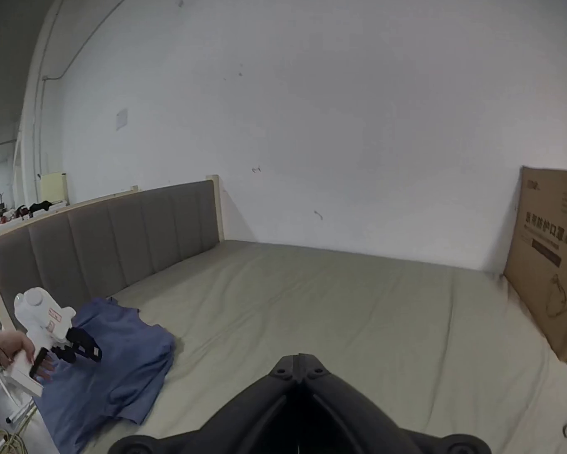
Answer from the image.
Please compute the straight-line distance between the spot at (275, 152) and the spot at (147, 149). I need it in cm. Return JSON. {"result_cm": 108.8}
I'm trying to figure out if the spot at (271, 247) or the spot at (444, 281) is closer to the camera. Which? Return JSON. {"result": "spot at (444, 281)"}
The spot at (147, 149) vs the spot at (171, 88): is the first one nearer the camera? Return JSON. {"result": false}
depth of the spot at (368, 229)
I need it in cm. Return JSON. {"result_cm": 102.6}
does the camera sit more than 27cm from the spot at (139, 308)
Return JSON. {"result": true}
